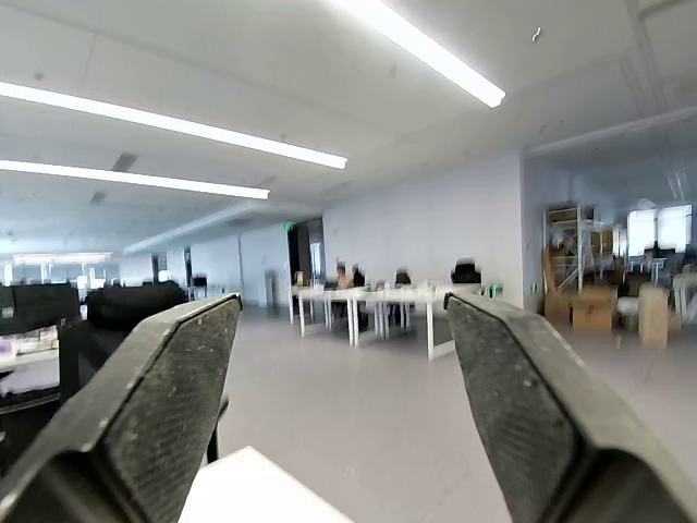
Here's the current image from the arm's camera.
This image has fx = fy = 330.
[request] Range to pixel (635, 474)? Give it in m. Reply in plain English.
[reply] That's 0.046m.
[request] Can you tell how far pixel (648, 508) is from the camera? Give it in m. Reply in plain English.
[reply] 0.044m or so.
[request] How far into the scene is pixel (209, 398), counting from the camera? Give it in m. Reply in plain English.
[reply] 0.079m or so.
